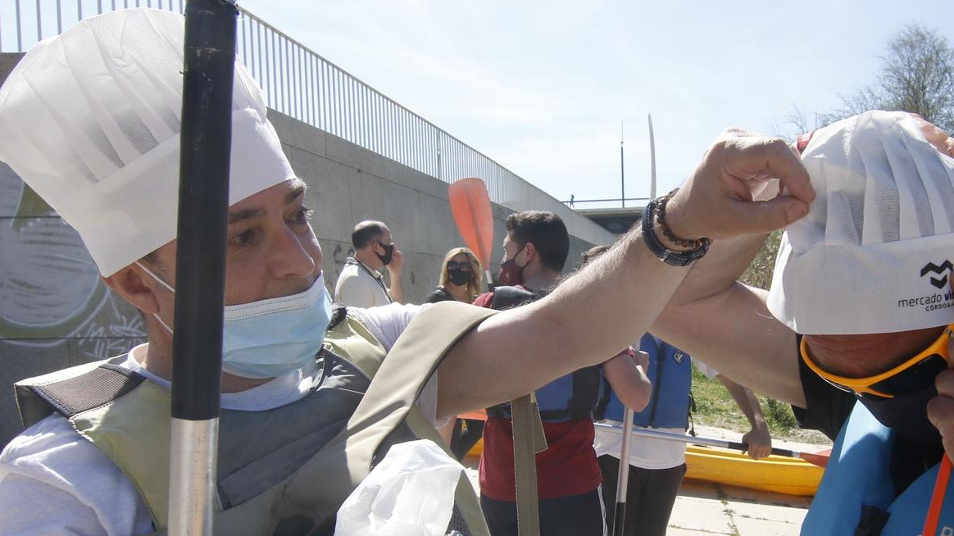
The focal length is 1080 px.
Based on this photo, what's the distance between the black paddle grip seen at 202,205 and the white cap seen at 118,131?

About 28.2cm

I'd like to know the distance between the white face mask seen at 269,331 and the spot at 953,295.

About 57.5cm

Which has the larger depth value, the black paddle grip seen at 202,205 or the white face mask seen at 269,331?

The white face mask

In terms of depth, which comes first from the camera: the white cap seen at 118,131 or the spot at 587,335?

The white cap seen at 118,131

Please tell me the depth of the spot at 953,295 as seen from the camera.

About 88.3cm

